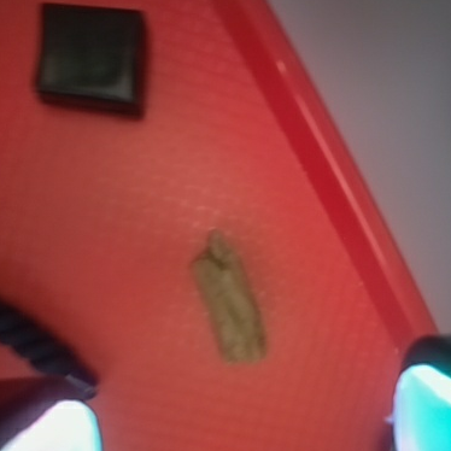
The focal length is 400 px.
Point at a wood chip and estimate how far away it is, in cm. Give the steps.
Location: (230, 300)
Edges: (207, 240), (251, 361)
Size in the image = √((251 − 207)² + (361 − 240)²) = 129 px
Real size ≈ 6.1 cm
Distance = focal length × real size ÷ size in the image = 400 × 6.1 ÷ 129 = 18.9 cm
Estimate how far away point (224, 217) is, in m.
0.19
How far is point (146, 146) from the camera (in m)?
0.18
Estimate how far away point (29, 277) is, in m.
0.18
